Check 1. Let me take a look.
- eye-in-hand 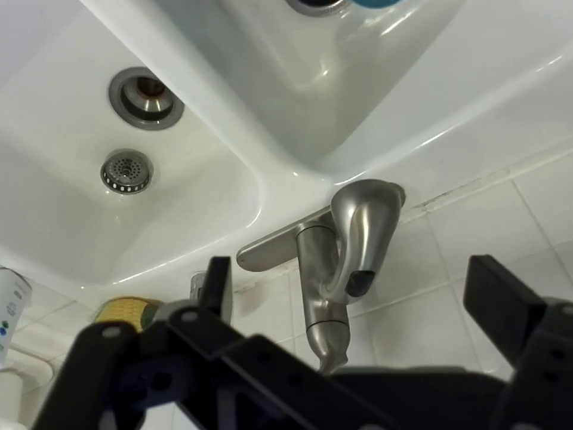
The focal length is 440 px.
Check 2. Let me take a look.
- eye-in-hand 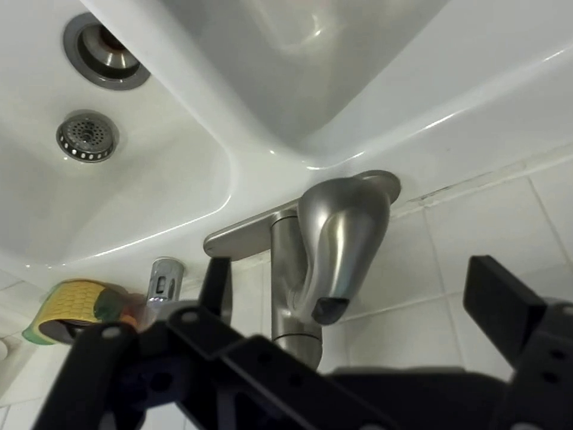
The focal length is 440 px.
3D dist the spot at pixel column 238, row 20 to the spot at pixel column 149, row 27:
16.6 cm
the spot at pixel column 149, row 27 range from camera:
36.8 cm
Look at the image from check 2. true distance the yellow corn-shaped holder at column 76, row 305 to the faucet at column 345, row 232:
49.0 cm
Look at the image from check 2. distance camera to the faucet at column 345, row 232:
23.4 cm
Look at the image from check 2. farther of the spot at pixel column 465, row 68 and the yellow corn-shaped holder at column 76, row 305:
The yellow corn-shaped holder at column 76, row 305
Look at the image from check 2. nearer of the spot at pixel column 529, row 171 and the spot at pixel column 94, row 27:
The spot at pixel column 529, row 171
